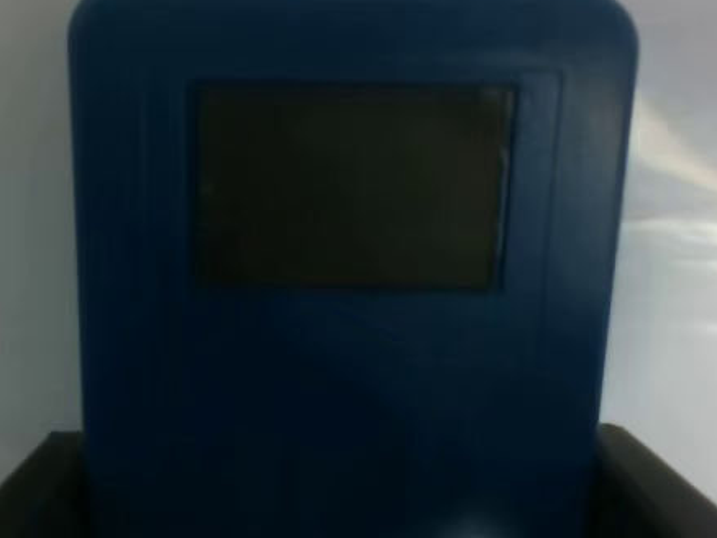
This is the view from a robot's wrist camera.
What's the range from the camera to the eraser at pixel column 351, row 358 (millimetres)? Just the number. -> 104
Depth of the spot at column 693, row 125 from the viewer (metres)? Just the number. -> 0.134
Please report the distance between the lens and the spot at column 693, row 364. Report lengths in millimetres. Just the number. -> 142
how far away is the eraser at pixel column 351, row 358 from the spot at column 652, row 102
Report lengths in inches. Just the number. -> 2.3
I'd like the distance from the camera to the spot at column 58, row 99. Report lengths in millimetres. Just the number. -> 129
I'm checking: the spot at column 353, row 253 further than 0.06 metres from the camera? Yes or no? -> Yes.
